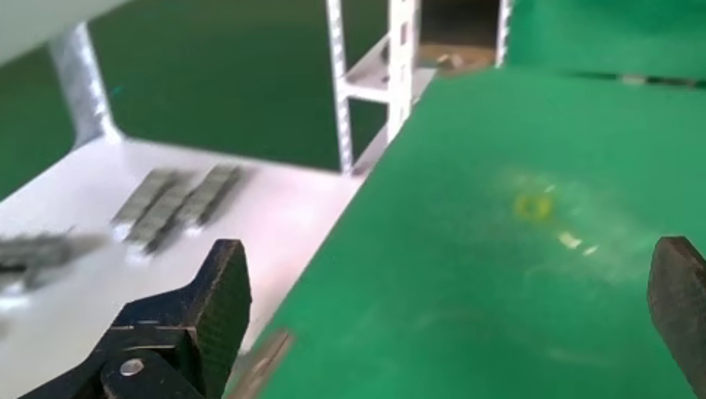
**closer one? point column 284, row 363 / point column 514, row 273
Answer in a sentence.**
Point column 284, row 363 is nearer.

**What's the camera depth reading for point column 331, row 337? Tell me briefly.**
Looks like 46 centimeters.

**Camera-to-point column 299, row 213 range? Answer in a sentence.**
I'd say 82 centimeters.

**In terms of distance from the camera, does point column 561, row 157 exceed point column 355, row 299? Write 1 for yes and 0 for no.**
1

